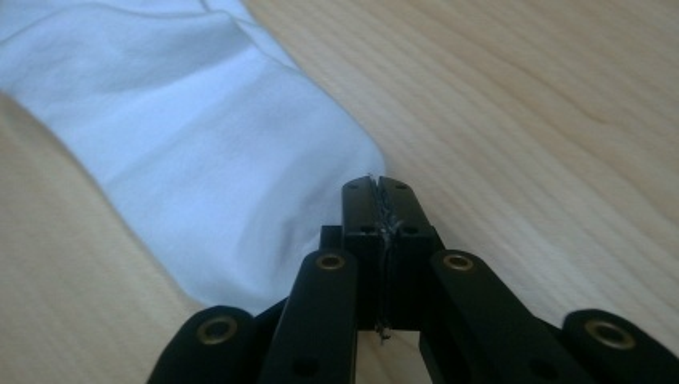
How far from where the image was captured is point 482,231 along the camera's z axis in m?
0.133

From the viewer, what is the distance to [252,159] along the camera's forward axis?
4.68 inches

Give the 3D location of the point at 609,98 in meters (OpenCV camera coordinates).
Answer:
(0.118, -0.041, 0.151)

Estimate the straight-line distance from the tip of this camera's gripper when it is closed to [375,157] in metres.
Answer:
0.022

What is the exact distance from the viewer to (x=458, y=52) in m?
0.156

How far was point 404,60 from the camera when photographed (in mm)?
154

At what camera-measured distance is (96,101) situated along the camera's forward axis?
13.7 cm

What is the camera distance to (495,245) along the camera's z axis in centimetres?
13.2

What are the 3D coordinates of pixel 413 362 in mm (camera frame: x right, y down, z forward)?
(26, 59, 119)

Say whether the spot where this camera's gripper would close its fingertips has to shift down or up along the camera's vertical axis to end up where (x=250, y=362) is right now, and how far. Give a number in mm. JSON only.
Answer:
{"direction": "down", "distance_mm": 21}

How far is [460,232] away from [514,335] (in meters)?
0.083

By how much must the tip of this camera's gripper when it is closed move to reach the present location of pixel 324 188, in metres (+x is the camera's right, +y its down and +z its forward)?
(-0.014, -0.008, 0.006)

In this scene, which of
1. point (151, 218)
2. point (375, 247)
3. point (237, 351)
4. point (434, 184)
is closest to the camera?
point (237, 351)

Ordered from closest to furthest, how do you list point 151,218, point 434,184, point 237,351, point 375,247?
point 237,351
point 375,247
point 151,218
point 434,184

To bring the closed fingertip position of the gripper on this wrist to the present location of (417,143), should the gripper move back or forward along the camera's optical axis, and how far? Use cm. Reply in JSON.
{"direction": "forward", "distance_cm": 3.1}

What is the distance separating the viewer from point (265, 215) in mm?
110

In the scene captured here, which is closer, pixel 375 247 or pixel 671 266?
pixel 375 247

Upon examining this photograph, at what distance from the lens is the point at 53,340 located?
0.119 meters

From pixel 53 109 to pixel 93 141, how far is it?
0.065 feet

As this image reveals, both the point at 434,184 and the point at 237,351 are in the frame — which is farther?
the point at 434,184

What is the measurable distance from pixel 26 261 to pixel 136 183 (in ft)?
0.180

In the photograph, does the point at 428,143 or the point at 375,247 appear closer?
the point at 375,247

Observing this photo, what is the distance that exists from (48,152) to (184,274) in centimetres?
8.5

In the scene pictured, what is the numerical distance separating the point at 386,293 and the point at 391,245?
1.1 cm

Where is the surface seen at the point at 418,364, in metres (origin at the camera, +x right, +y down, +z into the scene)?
(0.027, 0.059, 0.119)

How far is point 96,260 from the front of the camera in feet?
0.416
